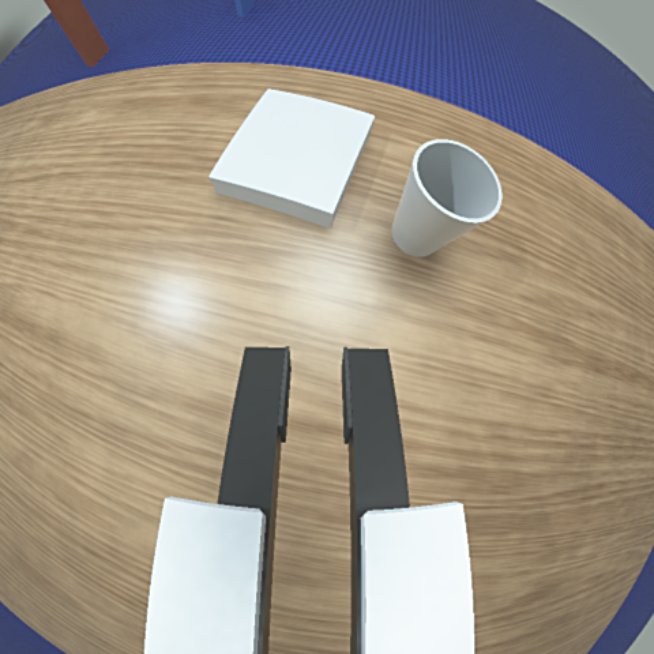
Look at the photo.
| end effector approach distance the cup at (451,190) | 21 cm. |
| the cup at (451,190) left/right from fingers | Right by 13 cm. |
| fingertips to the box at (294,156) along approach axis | 26 cm. |
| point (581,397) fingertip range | 42 cm. |
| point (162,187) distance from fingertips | 34 cm. |
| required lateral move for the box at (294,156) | Left. |
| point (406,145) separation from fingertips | 35 cm. |
